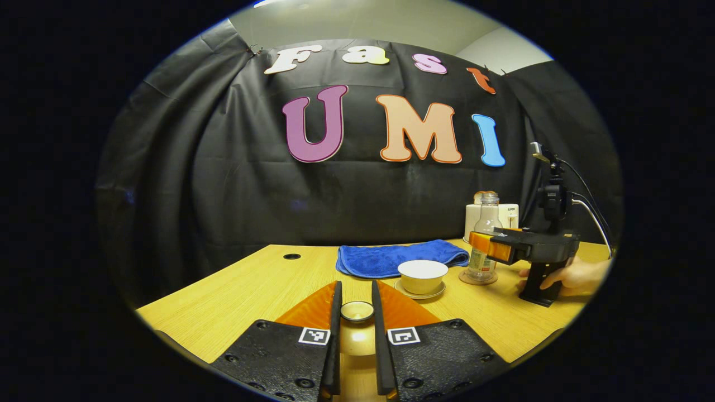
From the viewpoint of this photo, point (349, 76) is 573 millimetres away.
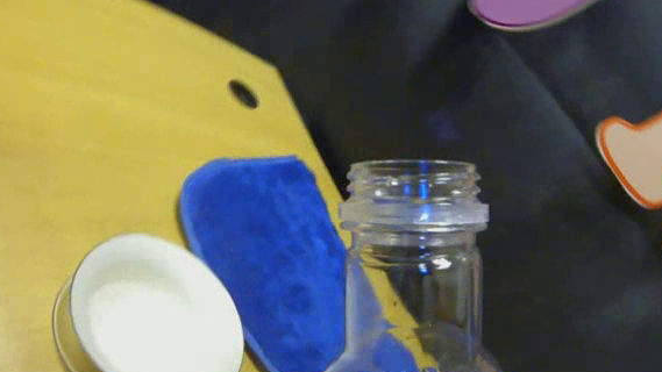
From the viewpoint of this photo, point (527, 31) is 463 millimetres away.
